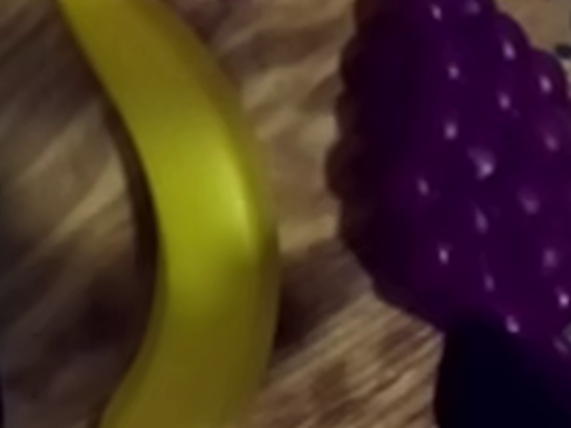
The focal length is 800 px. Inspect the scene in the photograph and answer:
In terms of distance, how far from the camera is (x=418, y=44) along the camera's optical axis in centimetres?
21.9

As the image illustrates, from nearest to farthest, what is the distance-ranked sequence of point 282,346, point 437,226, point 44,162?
point 437,226 < point 44,162 < point 282,346

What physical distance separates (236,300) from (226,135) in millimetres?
43

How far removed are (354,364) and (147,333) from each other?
7.5 centimetres

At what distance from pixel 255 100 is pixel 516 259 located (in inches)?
3.65

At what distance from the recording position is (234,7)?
0.791ft

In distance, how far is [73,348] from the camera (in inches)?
9.52

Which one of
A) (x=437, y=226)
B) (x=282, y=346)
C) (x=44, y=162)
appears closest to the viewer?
(x=437, y=226)

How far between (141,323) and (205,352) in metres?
0.042

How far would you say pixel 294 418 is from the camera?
0.260 m

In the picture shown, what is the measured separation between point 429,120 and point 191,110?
6.4 centimetres

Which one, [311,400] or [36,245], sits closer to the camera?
[36,245]

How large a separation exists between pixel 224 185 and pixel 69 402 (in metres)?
0.094

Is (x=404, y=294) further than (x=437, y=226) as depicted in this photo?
Yes

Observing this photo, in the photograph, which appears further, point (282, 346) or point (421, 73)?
point (282, 346)

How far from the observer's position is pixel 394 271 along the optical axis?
0.232m

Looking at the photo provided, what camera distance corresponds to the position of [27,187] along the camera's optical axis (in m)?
0.234

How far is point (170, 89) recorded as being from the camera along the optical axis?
20.3cm

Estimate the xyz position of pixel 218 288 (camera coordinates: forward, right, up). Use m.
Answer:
(0.208, -0.017, -0.019)

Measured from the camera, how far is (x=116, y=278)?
24.3 centimetres

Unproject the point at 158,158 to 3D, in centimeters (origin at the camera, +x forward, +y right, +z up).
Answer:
(20.4, -3.3, 1.4)

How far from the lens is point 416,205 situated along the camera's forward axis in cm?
21.6

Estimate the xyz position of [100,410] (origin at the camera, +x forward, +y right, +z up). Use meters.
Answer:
(0.245, -0.058, -0.063)
